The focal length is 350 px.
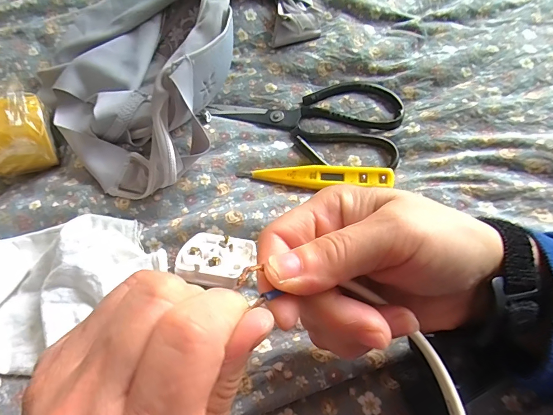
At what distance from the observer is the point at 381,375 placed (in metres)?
0.212

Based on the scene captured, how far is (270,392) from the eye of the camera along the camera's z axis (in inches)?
8.11

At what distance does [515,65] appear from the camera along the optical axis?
0.295 metres

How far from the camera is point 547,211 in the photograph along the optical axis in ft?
0.781

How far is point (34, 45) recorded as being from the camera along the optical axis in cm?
34.7

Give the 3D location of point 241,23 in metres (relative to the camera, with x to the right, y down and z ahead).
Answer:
(-0.034, -0.183, 0.349)

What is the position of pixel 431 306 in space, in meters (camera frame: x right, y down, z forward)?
(0.078, 0.050, 0.171)

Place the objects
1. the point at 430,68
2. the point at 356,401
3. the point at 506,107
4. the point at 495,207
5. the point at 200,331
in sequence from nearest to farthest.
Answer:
1. the point at 200,331
2. the point at 356,401
3. the point at 495,207
4. the point at 506,107
5. the point at 430,68

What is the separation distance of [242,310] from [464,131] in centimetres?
25.1

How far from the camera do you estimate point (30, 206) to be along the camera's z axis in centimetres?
28.7

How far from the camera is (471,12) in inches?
13.22

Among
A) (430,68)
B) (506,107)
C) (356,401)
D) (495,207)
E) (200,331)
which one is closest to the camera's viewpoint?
(200,331)

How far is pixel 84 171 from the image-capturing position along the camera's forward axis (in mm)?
299

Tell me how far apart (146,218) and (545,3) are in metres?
0.419

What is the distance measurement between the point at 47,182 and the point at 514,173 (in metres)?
0.375

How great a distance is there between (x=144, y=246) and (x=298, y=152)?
14.7 cm

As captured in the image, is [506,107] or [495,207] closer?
[495,207]

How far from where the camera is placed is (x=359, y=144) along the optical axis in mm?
304

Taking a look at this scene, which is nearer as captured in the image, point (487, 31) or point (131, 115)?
point (131, 115)

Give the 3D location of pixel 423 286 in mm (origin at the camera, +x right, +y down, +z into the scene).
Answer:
(63, 34, 147)

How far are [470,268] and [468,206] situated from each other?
0.126m

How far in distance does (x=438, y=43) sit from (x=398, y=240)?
0.916 ft

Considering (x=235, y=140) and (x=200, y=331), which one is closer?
(x=200, y=331)
